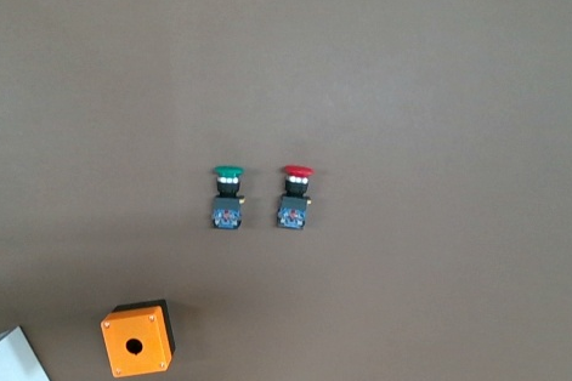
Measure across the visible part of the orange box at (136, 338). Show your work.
True size ≈ 8.5 cm
Edges: (106, 345), (171, 332)
Size in pixels = √((171 - 106)² + (345 - 332)²) = 66 px
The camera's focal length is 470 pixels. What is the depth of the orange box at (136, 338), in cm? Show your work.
Distance = focal length × true size / size in pixels = 470 × 8.5 / 66 = 60.5 cm
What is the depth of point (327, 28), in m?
0.58
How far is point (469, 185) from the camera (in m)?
0.62
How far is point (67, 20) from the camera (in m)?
0.58
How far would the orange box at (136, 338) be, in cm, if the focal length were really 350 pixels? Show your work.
Distance = focal length × true size / size in pixels = 350 × 8.5 / 66 = 45.1 cm
